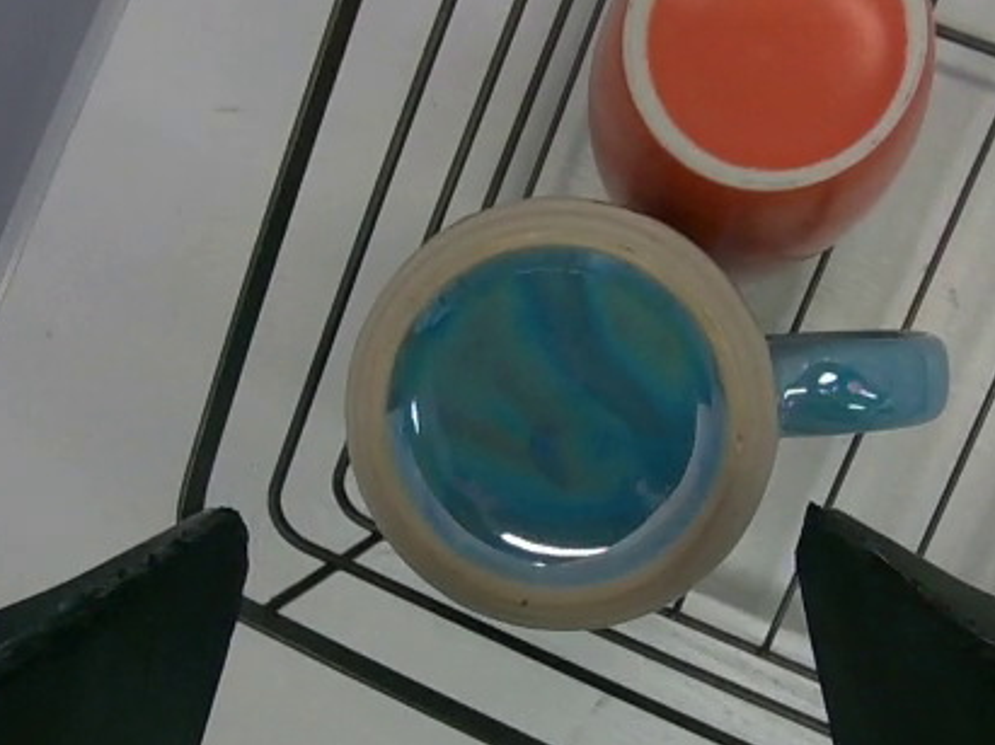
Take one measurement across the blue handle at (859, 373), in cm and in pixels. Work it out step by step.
Real span ≈ 2.0 cm
Endpoints: (857, 333), (862, 432)
Span in pixels = √((862 − 857)² + (432 − 333)²) = 99 px
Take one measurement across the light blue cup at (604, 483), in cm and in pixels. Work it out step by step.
Real span ≈ 7.6 cm
Endpoints: (546, 626), (700, 252)
Span in pixels = √((700 − 546)² + (626 − 252)²) = 404 px
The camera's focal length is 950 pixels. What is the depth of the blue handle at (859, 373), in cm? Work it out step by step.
Distance = focal length × real span / span in pixels = 950 × 2.0 / 99 = 19.2 cm
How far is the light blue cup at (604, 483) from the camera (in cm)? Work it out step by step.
Distance = focal length × real span / span in pixels = 950 × 7.6 / 404 = 17.9 cm
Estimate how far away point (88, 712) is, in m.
0.104
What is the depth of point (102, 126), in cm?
33.4
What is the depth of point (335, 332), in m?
0.323
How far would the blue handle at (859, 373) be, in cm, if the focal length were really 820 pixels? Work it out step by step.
Distance = focal length × real span / span in pixels = 820 × 2.0 / 99 = 16.6 cm
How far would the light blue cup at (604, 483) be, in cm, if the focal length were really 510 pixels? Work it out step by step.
Distance = focal length × real span / span in pixels = 510 × 7.6 / 404 = 9.6 cm
